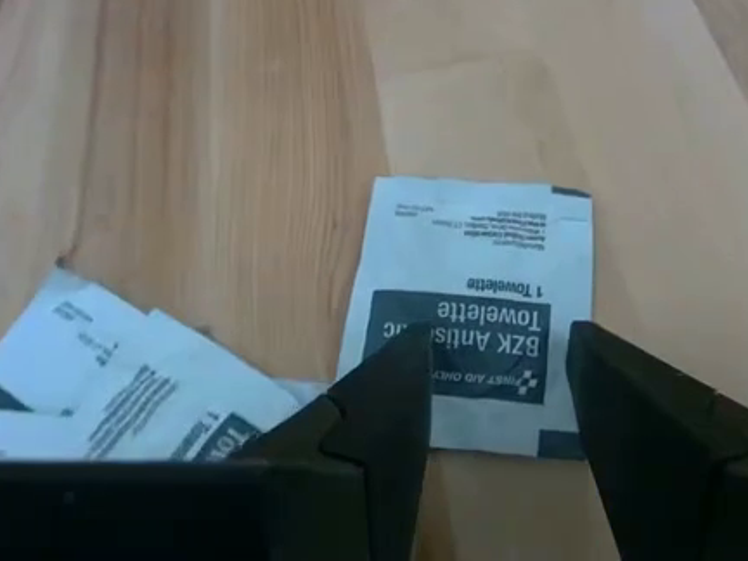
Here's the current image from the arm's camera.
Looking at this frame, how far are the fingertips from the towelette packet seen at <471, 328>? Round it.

1 centimeter.

